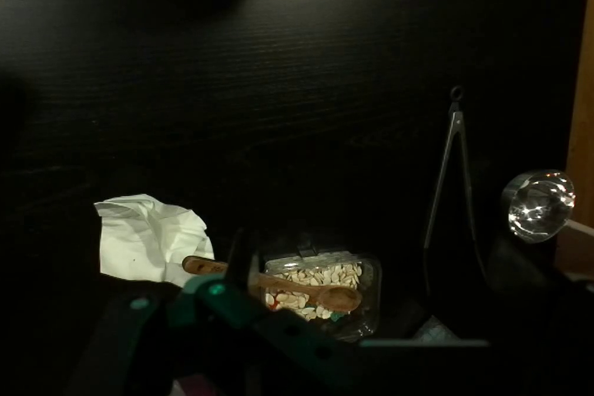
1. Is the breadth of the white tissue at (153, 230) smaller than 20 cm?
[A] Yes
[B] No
A
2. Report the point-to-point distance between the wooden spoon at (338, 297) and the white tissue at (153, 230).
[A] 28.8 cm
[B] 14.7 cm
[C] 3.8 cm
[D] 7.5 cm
A
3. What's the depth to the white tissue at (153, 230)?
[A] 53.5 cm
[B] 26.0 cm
A
